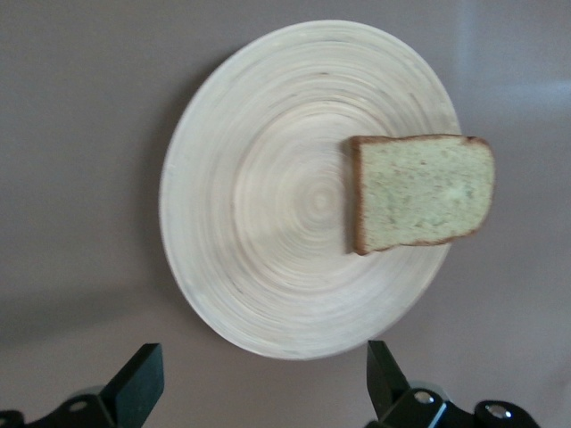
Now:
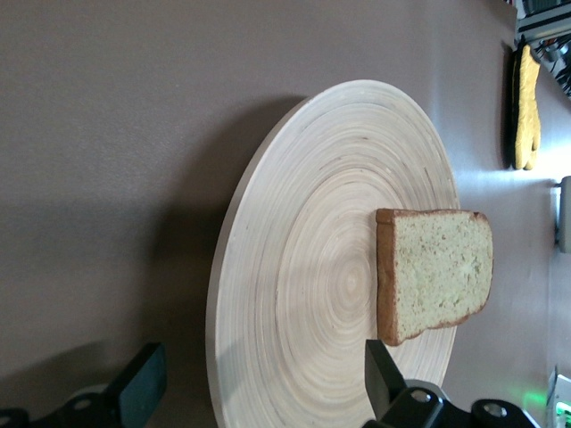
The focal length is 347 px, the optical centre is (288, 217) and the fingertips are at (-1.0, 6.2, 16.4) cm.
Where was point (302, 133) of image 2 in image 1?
[235, 80]
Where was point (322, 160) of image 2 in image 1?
[270, 99]
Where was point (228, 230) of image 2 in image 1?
[165, 160]
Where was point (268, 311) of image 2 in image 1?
[224, 217]
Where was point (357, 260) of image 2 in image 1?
[327, 182]
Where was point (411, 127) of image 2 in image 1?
[383, 55]
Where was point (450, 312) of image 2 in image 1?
[428, 232]
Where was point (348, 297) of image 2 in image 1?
[317, 212]
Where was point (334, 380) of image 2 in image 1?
[299, 273]
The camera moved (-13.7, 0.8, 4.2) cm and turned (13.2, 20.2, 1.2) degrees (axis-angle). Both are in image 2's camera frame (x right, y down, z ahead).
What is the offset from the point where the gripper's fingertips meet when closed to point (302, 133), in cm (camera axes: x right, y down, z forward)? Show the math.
In image 1: (235, 80)
Lens distortion: small
With the camera's turn undone = (235, 80) rotated by (-13.2, -20.2, -1.2) degrees = (102, 158)
Disparity in x = 102 - 302 = -200 px
Pixels from centre = 102 - 288 = -186 px
Depth = (focal length * move right - pixels from centre * move ahead) / disparity = (347 * (-13.7) - (-186) * 4.2) / (-200) = (-4753.9 - (-781.2)) / (-200) = -3972.7 / (-200) = 19.9 cm
Right of the camera = (x - centre x) * depth / focal length = (302 - 288) * 19.9 / 347 = 0.8 cm
Down from the camera = (y - centre y) * depth / focal length = (133 - 217) * 19.9 / 347 = -4.8 cm
Offset = (right, down, depth) - fingertips = (0.8, -4.8, 19.9) - (-1.0, 6.2, 16.4) = (1.8, -11.0, 3.5) cm
Between the fingers? no
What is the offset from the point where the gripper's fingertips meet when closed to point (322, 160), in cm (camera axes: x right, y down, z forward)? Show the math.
In image 1: (270, 99)
Lens distortion: small
With the camera's turn undone = (270, 99) rotated by (-13.2, -20.2, -1.2) degrees = (142, 179)
Disparity in x = 142 - 322 = -180 px
Pixels from centre = 142 - 288 = -146 px
Depth = (focal length * move right - pixels from centre * move ahead) / disparity = (347 * (-13.7) - (-146) * 4.2) / (-180) = (-4753.9 - (-613.2)) / (-180) = -4140.7 / (-180) = 23.0 cm
Right of the camera = (x - centre x) * depth / focal length = (322 - 288) * 23.0 / 347 = 2.3 cm
Down from the camera = (y - centre y) * depth / focal length = (160 - 217) * 23.0 / 347 = -3.8 cm
Offset = (right, down, depth) - fingertips = (2.3, -3.8, 23.0) - (-1.0, 6.2, 16.4) = (3.3, -10.0, 6.6) cm
Between the fingers? no
